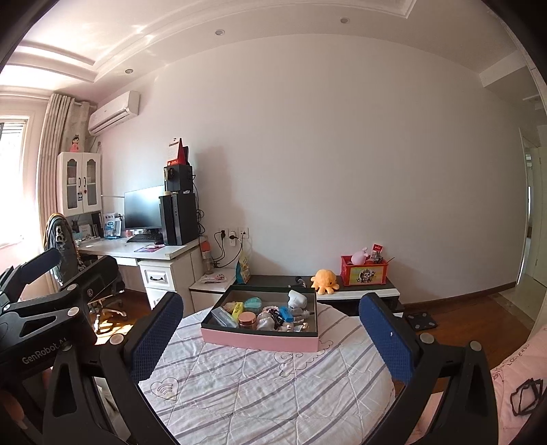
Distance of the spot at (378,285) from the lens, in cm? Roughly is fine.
134 cm
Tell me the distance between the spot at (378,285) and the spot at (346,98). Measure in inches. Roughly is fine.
58 in
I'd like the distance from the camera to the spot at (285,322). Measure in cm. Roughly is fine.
48 cm
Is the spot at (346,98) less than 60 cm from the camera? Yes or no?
No
